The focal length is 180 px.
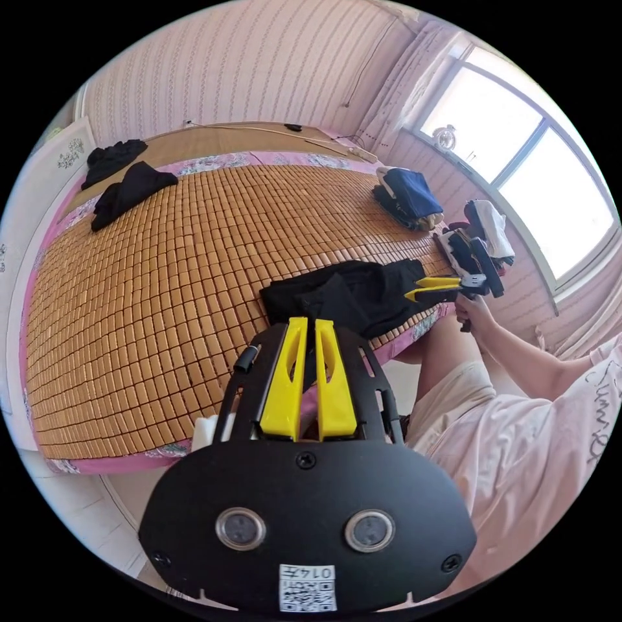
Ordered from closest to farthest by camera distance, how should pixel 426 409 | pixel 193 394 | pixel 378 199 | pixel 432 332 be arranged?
pixel 193 394
pixel 426 409
pixel 432 332
pixel 378 199

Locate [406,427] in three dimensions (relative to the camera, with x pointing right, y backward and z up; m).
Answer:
(0.274, -0.440, -0.320)

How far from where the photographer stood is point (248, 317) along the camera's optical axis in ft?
1.384

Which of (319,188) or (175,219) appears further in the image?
(319,188)

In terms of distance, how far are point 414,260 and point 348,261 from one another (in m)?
0.354

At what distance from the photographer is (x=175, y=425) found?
280 mm

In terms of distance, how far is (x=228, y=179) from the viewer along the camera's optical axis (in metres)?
0.619

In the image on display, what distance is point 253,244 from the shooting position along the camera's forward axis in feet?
1.700

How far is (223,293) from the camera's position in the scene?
42.3 centimetres

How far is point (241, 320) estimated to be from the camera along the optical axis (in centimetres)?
41.5

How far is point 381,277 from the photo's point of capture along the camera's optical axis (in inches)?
22.27

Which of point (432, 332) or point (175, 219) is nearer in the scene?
point (175, 219)

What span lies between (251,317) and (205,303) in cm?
12.2

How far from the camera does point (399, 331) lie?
1.782 ft

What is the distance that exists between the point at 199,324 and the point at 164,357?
11.4 centimetres

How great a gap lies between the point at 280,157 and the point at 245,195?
515 mm

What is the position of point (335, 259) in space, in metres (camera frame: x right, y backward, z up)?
(0.072, -0.583, 0.194)

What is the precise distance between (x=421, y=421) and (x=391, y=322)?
29.2 centimetres

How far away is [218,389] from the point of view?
1.108 feet

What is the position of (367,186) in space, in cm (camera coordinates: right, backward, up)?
(33.5, -94.1, 82.5)

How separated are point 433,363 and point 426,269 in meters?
0.454

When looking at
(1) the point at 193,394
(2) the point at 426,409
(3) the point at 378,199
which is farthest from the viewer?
(3) the point at 378,199

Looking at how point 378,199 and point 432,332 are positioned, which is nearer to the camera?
point 432,332
